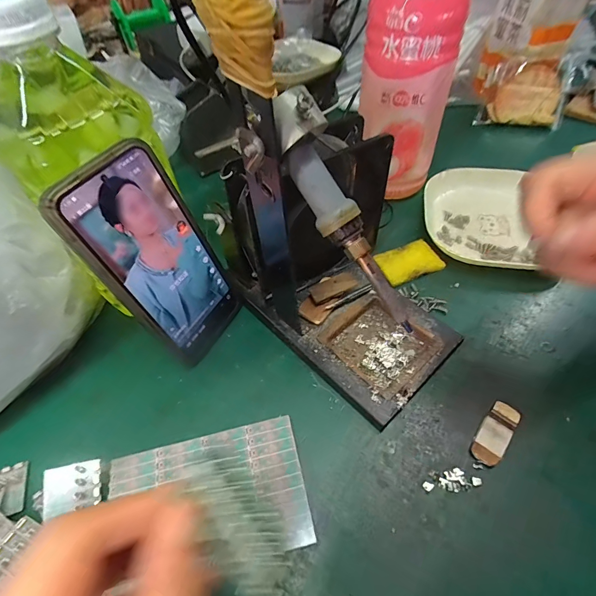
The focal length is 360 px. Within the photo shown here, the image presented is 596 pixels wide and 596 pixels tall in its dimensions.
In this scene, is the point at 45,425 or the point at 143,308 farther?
the point at 45,425

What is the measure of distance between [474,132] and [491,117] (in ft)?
0.092

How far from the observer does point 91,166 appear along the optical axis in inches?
8.18

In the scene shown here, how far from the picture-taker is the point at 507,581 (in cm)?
20.5

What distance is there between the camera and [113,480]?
0.807 ft

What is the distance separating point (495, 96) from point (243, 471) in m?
0.551

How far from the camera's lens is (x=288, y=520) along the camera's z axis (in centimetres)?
22.7

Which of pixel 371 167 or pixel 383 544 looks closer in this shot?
pixel 383 544

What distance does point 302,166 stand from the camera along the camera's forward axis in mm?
183

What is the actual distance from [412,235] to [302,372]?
19.8 centimetres

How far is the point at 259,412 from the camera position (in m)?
0.271

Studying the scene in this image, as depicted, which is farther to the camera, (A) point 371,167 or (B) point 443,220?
(B) point 443,220

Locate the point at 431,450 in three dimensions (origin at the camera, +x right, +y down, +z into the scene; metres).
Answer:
(0.092, 0.105, 0.249)

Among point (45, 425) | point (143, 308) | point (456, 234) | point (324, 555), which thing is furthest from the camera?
point (456, 234)

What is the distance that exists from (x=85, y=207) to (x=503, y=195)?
0.400 metres

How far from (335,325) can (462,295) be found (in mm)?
124

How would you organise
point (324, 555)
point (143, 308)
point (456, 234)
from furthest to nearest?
point (456, 234) > point (143, 308) > point (324, 555)

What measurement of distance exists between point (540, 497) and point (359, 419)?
0.120 meters

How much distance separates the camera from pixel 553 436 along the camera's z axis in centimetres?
24.7

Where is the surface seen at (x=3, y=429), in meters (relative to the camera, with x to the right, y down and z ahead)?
(-0.227, 0.101, 0.280)

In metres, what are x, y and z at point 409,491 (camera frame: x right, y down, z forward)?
(0.072, 0.125, 0.235)

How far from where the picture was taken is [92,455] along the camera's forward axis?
259 millimetres

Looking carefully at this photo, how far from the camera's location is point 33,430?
0.276 meters
